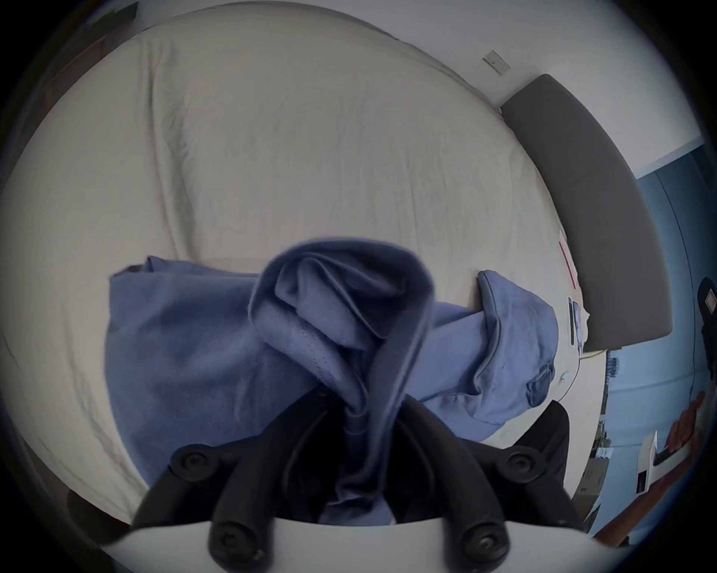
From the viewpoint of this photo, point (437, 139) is 25.5 cm away.
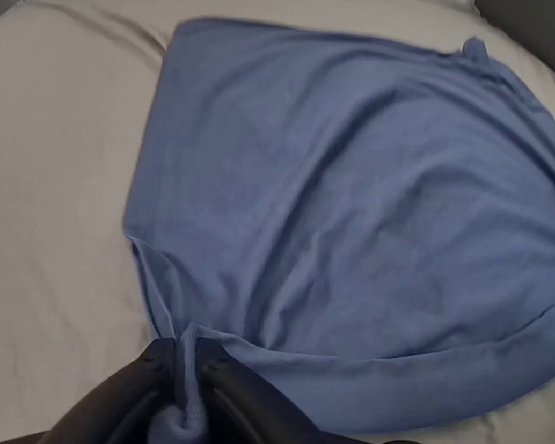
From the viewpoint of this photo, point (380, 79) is 31.7 cm away.
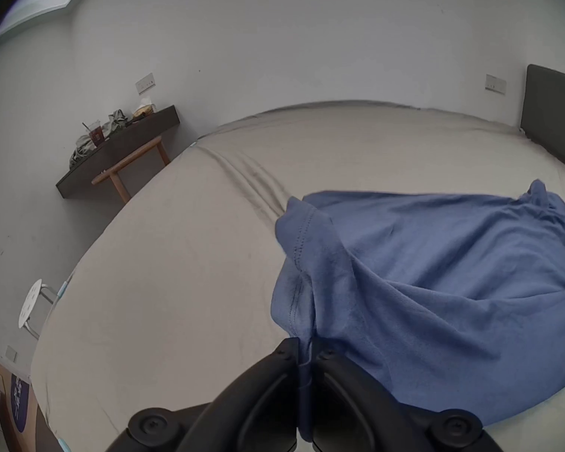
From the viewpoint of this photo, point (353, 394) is 5.4 cm away.
